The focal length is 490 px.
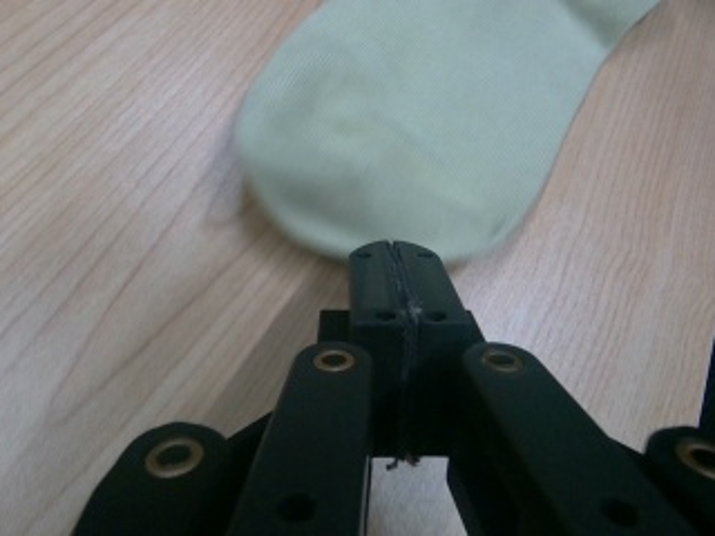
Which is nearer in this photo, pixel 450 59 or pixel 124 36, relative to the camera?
pixel 124 36

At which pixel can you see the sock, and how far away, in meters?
(418, 123), 0.129 meters

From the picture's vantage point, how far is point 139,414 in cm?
9.0

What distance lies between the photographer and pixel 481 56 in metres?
0.14

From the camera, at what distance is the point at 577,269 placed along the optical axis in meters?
0.13

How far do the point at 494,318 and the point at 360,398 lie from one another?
6.3 centimetres

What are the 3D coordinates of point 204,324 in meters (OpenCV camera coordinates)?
(-0.032, 0.012, 0.099)

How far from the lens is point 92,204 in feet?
0.34

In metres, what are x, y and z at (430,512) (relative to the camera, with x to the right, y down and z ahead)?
(0.014, 0.047, 0.094)

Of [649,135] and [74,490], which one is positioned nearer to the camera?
[74,490]

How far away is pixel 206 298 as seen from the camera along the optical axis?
101 millimetres

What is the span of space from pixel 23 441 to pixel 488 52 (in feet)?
0.50

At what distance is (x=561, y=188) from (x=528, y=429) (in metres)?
0.10

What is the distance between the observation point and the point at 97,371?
0.09 meters

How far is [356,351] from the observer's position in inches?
2.75

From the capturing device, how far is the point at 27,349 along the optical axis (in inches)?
3.52
